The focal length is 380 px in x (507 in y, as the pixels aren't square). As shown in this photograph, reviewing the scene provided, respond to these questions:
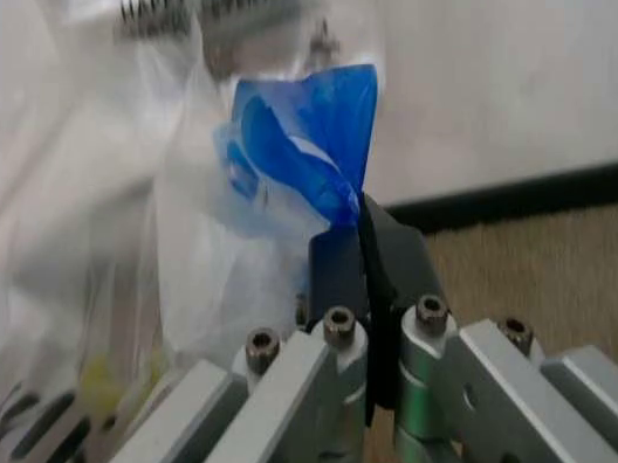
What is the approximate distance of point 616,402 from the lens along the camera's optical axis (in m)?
0.07

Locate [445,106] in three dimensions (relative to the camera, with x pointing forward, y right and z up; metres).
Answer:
(0.456, 0.167, 0.114)

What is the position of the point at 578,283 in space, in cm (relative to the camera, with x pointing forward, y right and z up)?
(45.0, 32.7, -4.7)

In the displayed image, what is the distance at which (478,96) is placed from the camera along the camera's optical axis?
0.45 meters

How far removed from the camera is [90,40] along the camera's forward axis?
38.4 centimetres

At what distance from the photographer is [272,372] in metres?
0.07

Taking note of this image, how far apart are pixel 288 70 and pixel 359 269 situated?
1.104 feet

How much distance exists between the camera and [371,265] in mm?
109

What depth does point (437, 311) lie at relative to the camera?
0.09m

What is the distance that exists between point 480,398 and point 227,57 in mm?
389

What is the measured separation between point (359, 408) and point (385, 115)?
0.41 metres

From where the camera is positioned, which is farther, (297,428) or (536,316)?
(536,316)

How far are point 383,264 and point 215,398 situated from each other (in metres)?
0.05

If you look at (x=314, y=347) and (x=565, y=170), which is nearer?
(x=314, y=347)

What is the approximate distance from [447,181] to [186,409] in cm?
49.2

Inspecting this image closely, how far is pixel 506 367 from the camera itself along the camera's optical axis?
0.07 meters

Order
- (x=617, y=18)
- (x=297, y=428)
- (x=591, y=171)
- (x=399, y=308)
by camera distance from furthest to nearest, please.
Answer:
1. (x=591, y=171)
2. (x=617, y=18)
3. (x=399, y=308)
4. (x=297, y=428)

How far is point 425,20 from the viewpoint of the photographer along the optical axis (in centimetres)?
40.9

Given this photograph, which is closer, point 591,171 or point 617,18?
point 617,18

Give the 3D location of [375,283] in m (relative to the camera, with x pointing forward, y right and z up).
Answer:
(0.103, 0.018, -0.010)

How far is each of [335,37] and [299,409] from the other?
348 mm

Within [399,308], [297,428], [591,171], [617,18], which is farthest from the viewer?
[591,171]

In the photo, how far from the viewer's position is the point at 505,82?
0.44 meters
